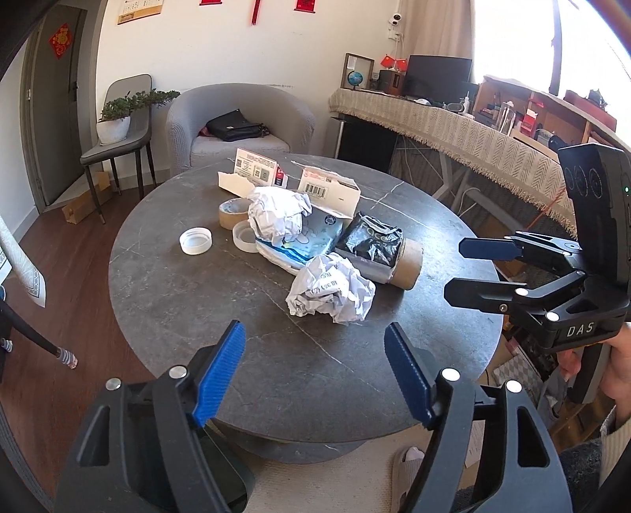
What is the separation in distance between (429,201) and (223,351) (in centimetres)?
40.3

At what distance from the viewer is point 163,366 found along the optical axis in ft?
0.398

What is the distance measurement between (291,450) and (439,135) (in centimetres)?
115.0

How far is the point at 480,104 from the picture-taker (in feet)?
2.559

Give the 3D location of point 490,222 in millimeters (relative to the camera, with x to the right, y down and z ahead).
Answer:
(857, -188, 936)

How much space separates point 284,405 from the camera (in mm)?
120

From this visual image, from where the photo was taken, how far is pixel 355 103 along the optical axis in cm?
128.7

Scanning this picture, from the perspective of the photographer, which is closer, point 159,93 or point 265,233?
point 265,233

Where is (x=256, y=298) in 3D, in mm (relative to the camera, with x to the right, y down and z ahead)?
(-42, 28, 177)

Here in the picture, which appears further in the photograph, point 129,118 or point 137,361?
point 129,118

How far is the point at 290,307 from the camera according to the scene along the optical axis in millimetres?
159

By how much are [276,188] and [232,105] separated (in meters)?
1.439

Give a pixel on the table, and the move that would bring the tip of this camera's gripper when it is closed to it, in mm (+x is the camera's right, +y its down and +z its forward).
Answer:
(178, 300), offset (-102, -5, 32)

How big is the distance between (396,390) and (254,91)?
5.235ft

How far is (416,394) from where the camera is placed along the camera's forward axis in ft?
0.234

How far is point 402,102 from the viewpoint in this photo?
947mm

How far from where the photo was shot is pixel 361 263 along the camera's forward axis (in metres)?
0.197

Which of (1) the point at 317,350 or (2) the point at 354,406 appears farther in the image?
(1) the point at 317,350
